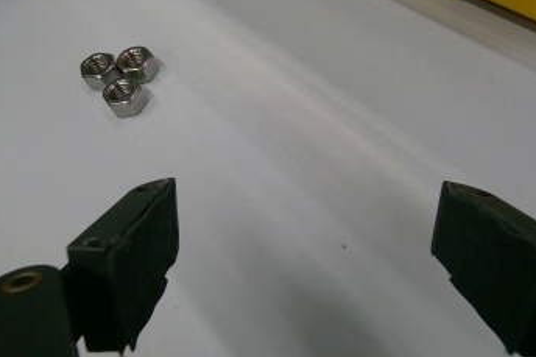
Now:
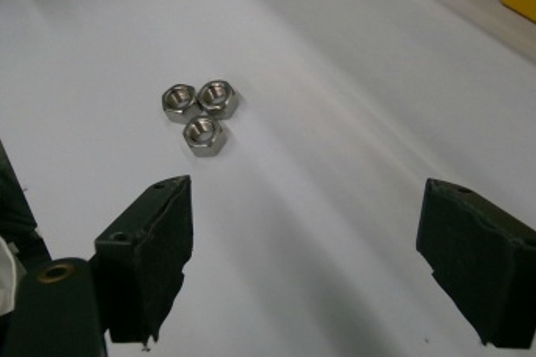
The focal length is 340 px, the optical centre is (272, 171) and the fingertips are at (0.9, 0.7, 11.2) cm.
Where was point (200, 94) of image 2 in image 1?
[118, 60]
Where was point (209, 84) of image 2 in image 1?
[127, 51]
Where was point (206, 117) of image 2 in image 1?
[125, 79]
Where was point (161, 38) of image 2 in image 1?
[80, 17]
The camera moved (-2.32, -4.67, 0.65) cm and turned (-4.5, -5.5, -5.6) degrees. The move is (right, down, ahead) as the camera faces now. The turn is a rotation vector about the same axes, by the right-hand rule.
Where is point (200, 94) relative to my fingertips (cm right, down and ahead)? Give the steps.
In image 1: (118, 60)
Lens distortion: small
Without the rotation = (118, 60) rotated by (4.5, 5.5, 5.6) degrees = (164, 21)
Parallax in y = 21 − 94 = -73 px
Pixels from centre = 21 − 171 = -150 px
Depth = (focal length × move down − pixels from centre × move ahead) / parallax = (340 × (-4.67) − (-150) × 0.65) / (-73) = (-1587.8 − (-97.5)) / (-73) = -1490.3 / (-73) = 20.4 cm
Right of the camera = (x − centre x) × depth / focal length = (200 − 272) × 20.4 / 340 = -4.3 cm
Down from the camera = (y − centre y) × depth / focal length = (94 − 171) × 20.4 / 340 = -4.6 cm
Offset = (right, down, depth) − fingertips = (-4.3, -4.6, 20.4) − (0.9, 0.7, 11.2) = (-5.2, -5.3, 9.2) cm
Would closing now pinch that exact spot? no
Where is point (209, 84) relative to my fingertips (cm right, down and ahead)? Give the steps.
In image 1: (127, 51)
Lens distortion: small
Without the rotation = (127, 51) rotated by (4.5, 5.5, 5.6) degrees = (174, 13)
Parallax in y = 13 − 84 = -71 px
Pixels from centre = 13 − 171 = -158 px
Depth = (focal length × move down − pixels from centre × move ahead) / parallax = (340 × (-4.67) − (-158) × 0.65) / (-71) = (-1587.8 − (-102.7)) / (-71) = -1485.1 / (-71) = 20.9 cm
Right of the camera = (x − centre x) × depth / focal length = (209 − 272) × 20.9 / 340 = -3.9 cm
Down from the camera = (y − centre y) × depth / focal length = (84 − 171) × 20.9 / 340 = -5.3 cm
Offset = (right, down, depth) − fingertips = (-3.9, -5.3, 20.9) − (0.9, 0.7, 11.2) = (-4.8, -6.0, 9.7) cm
Would closing now pinch that exact spot? no
